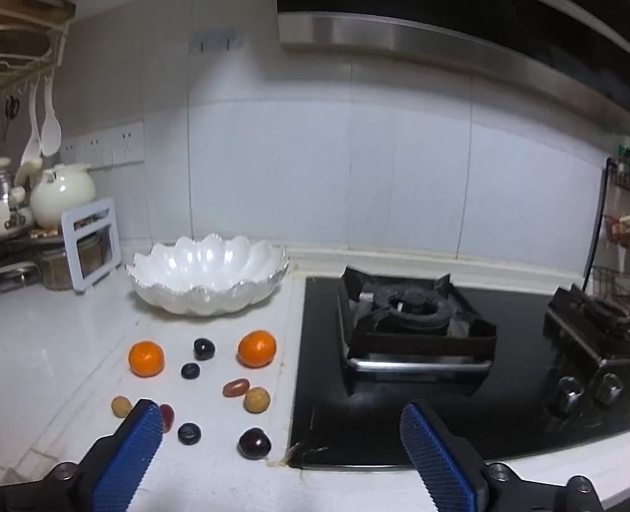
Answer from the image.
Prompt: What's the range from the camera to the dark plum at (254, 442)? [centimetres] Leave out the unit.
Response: 24.7

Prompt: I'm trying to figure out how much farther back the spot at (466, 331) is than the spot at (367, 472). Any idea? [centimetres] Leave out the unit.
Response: 16.7

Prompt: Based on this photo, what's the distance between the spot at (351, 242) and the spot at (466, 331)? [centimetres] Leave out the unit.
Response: 35.0

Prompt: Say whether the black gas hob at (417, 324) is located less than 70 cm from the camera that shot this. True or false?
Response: true

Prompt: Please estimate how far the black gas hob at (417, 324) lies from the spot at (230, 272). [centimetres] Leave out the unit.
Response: 38.3

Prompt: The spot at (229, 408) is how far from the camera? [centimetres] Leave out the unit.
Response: 30.7

